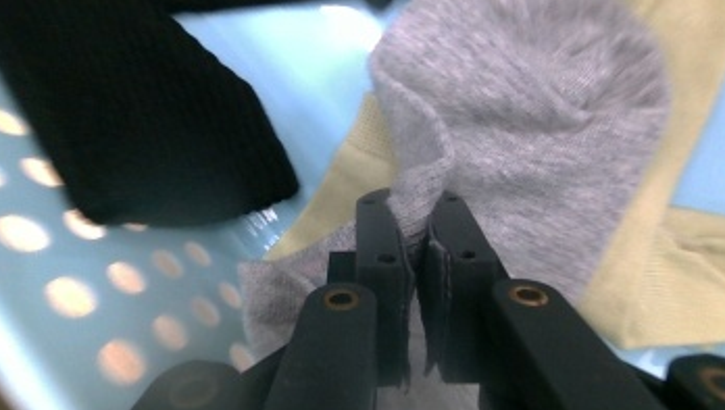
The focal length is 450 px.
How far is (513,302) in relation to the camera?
68 millimetres

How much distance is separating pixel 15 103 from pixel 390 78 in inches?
3.44

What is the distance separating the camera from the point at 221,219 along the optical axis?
13.7 centimetres

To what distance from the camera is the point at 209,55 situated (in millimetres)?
139

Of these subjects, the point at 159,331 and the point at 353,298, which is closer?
the point at 353,298

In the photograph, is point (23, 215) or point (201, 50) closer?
point (23, 215)

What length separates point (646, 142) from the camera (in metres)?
0.108

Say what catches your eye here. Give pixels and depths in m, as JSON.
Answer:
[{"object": "grey sock", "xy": [523, 107], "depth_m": 0.099}, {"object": "black sock", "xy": [123, 107], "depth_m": 0.121}, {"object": "pale yellow sock", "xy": [701, 263], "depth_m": 0.114}]

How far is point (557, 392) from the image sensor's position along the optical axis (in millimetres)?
51

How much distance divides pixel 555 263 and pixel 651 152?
1.41 inches

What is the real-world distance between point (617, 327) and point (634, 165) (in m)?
0.039

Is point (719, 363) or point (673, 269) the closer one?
point (719, 363)

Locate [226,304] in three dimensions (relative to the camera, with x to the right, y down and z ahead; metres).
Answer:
(-0.029, 0.022, 0.098)

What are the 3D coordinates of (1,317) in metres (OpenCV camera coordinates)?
(-0.055, 0.017, 0.069)

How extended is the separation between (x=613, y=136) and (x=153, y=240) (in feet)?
0.378

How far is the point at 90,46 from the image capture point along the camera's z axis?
125 millimetres

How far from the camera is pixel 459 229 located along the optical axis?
0.289 ft

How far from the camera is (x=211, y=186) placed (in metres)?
0.129
